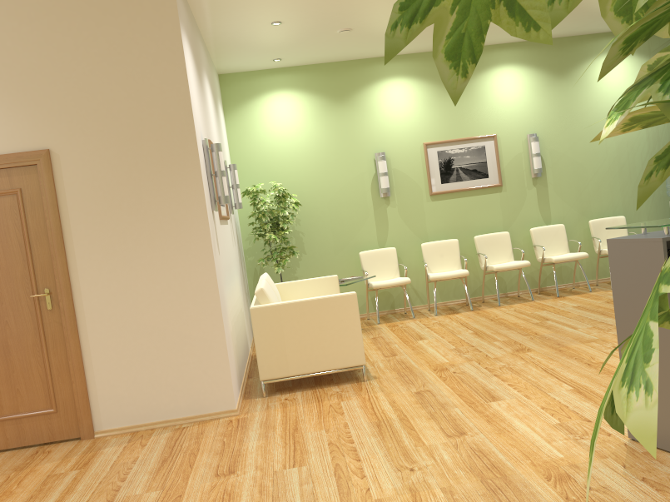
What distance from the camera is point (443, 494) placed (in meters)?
3.48

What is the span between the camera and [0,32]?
17.5 feet

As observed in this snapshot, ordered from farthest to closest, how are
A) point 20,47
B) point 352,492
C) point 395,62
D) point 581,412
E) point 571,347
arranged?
point 395,62 > point 571,347 > point 20,47 > point 581,412 > point 352,492

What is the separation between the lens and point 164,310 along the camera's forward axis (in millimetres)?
5487

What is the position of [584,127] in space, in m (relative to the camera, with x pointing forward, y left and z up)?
(9.86, -3.38, 1.67)

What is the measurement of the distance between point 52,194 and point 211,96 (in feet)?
8.94

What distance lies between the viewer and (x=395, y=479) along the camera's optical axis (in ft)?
12.4

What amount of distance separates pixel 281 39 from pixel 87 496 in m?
5.40

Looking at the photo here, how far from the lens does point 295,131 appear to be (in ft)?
31.4

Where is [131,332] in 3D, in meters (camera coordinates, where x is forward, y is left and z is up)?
(5.47, 1.48, -0.60)

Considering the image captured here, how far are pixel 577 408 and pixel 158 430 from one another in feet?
9.69

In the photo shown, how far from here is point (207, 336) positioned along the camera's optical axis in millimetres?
5517

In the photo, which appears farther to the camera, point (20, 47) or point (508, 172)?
point (508, 172)

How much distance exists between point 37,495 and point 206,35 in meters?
4.82

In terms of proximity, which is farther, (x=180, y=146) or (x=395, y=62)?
(x=395, y=62)

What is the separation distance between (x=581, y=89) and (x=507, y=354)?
501 centimetres

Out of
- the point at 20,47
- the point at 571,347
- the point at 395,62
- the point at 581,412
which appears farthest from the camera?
the point at 395,62

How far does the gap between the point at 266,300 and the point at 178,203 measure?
1.14m

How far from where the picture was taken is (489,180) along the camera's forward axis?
385 inches

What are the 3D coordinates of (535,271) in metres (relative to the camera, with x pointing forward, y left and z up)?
(9.89, -2.72, -0.28)

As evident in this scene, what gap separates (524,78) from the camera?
32.1ft

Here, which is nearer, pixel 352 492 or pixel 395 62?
pixel 352 492

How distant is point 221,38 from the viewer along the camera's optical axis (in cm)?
774
